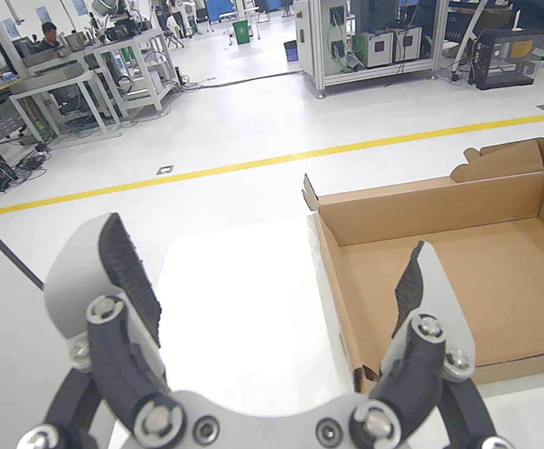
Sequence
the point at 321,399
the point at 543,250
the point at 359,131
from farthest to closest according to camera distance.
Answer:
the point at 359,131 → the point at 543,250 → the point at 321,399

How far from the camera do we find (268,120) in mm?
2691

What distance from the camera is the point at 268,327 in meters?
0.343

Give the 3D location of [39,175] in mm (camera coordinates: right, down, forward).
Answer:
(-2243, -476, 2666)

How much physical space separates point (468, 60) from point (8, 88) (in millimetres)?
4740

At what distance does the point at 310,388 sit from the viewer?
0.934 feet

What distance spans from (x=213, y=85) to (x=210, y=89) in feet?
0.671

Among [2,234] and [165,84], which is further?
[165,84]

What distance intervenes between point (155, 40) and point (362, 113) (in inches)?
135.79

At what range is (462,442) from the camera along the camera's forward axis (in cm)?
6.7

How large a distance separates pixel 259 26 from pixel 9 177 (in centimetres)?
569.2

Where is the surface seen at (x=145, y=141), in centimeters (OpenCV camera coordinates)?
(-127.1, -83.6, 287.2)

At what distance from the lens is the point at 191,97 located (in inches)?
146.91

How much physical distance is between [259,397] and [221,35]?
733.2 cm

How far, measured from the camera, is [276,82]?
11.650ft

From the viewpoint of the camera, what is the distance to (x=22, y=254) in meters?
1.749

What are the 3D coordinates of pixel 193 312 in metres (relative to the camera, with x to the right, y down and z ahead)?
(-0.102, 0.115, 0.373)

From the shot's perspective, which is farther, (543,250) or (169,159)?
(169,159)

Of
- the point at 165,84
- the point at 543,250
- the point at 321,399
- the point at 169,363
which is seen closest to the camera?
the point at 321,399

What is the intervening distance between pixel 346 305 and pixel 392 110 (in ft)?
8.432

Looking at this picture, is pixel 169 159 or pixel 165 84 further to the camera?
pixel 165 84

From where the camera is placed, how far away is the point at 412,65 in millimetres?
2830

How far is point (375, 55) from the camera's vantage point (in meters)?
2.785
